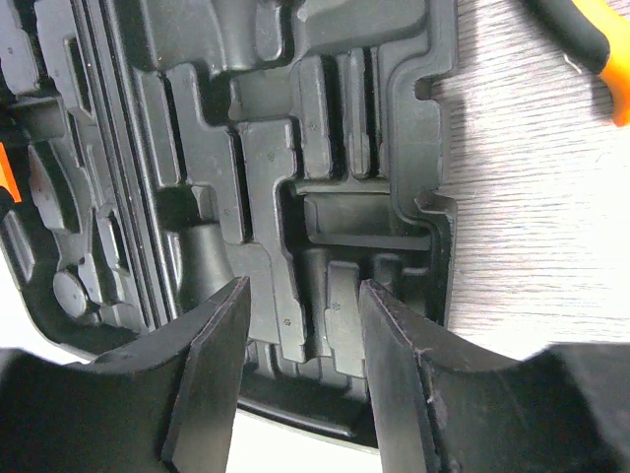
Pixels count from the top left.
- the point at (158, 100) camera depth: 17.3 cm
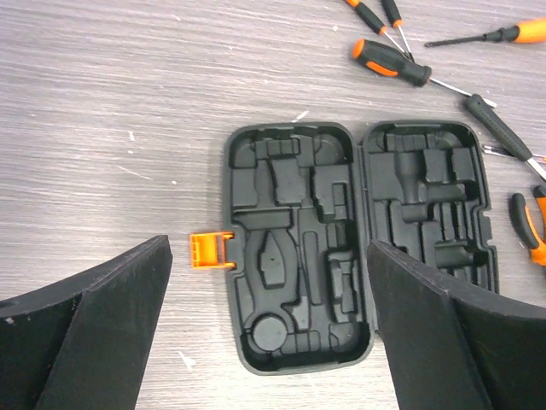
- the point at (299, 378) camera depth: 36.2 cm
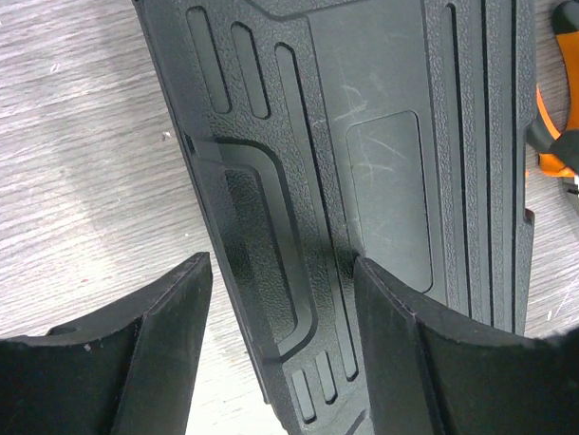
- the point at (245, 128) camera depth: 12.1 cm
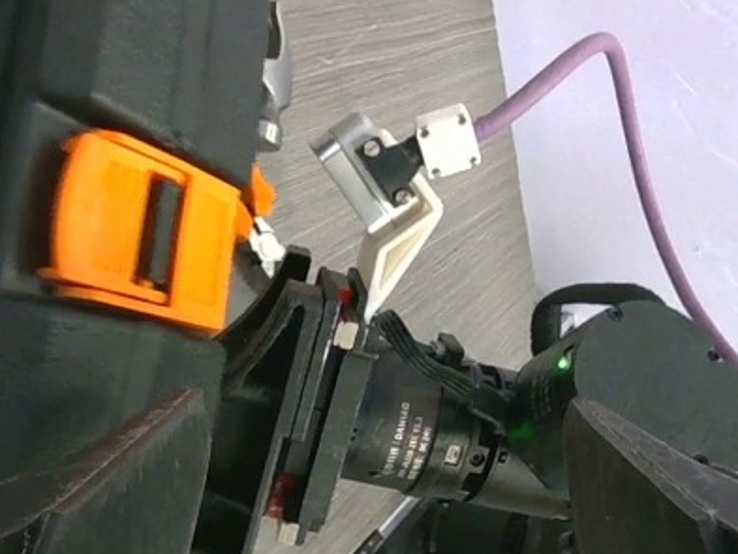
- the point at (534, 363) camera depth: 25.0 cm
